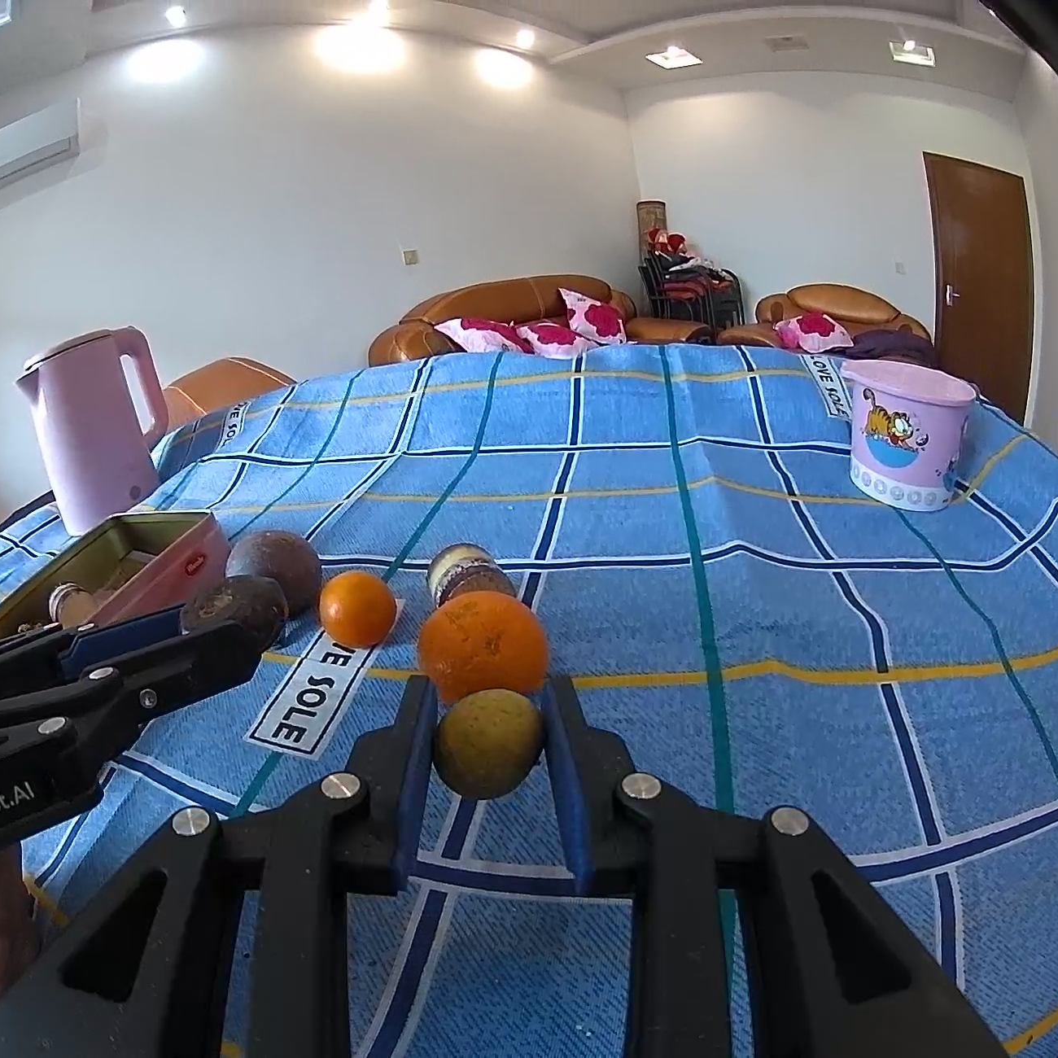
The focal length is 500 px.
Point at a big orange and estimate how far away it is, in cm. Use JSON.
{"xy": [485, 640], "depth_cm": 16.3}
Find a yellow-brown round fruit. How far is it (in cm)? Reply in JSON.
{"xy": [489, 736], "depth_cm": 10.4}
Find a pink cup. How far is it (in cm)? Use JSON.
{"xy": [896, 427], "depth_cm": 22.3}
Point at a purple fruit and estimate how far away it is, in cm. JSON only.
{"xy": [281, 556], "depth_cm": 22.5}
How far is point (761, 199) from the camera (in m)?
2.719
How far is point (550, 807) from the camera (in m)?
0.138
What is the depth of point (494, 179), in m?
2.582
